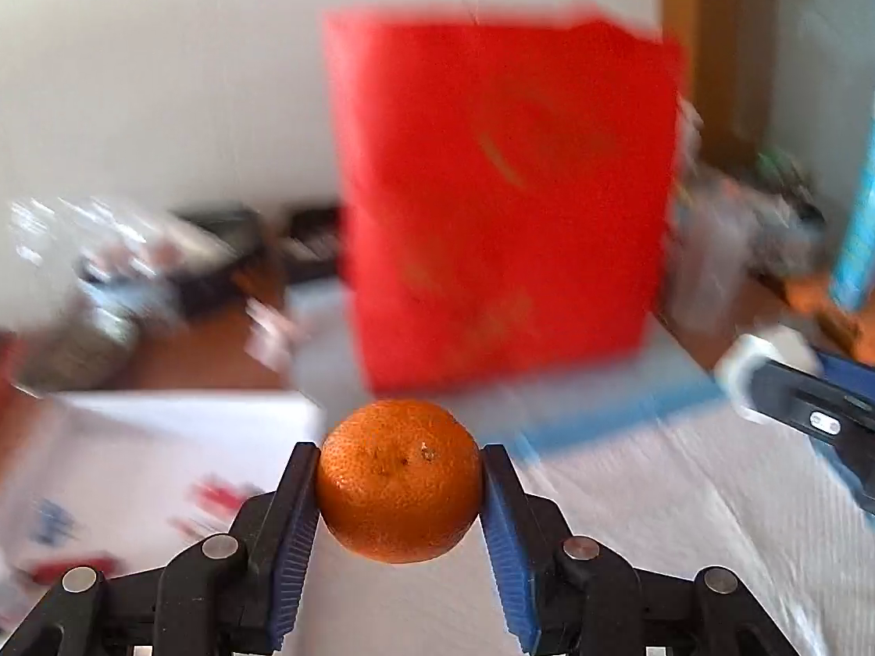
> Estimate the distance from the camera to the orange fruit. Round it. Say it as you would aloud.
Ten centimetres.
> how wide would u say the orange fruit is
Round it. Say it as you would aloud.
Four centimetres.
